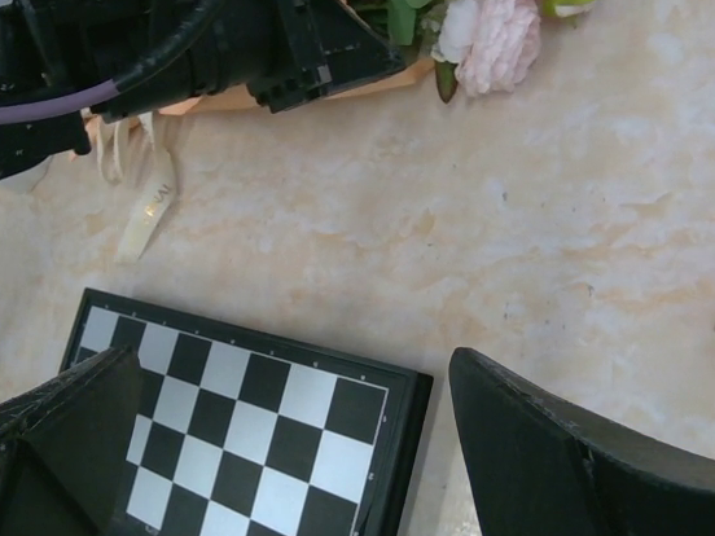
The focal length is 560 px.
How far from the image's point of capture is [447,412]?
369mm

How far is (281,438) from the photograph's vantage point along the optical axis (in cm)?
36.8

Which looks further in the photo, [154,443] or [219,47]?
[154,443]

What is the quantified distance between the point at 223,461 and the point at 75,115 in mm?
245

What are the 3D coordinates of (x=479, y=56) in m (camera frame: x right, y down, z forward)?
(0.078, -0.137, 0.373)

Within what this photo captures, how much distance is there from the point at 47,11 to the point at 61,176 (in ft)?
1.38

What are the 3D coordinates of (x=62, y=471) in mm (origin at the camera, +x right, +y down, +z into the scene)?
(-53, 37, 95)

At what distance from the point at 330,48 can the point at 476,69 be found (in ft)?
0.33

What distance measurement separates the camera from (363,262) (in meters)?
0.42

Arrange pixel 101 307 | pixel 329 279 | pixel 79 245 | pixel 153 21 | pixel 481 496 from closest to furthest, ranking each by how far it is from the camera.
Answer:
pixel 481 496
pixel 153 21
pixel 329 279
pixel 101 307
pixel 79 245

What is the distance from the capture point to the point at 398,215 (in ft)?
1.38

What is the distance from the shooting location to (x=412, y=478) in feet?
1.20

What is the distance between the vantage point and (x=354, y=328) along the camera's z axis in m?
0.41

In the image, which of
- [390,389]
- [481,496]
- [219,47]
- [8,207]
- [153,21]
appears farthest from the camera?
[8,207]

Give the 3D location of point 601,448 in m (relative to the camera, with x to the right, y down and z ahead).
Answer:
(0.035, 0.026, 0.084)

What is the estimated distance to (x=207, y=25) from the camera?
0.27 m

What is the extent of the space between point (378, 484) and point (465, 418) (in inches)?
8.71

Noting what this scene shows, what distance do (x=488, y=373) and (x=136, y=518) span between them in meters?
0.37

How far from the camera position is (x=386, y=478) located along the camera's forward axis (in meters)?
0.34

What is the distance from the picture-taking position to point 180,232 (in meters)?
0.51

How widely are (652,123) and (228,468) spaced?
1.168ft

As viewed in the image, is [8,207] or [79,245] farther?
[8,207]

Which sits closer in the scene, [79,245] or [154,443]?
[154,443]
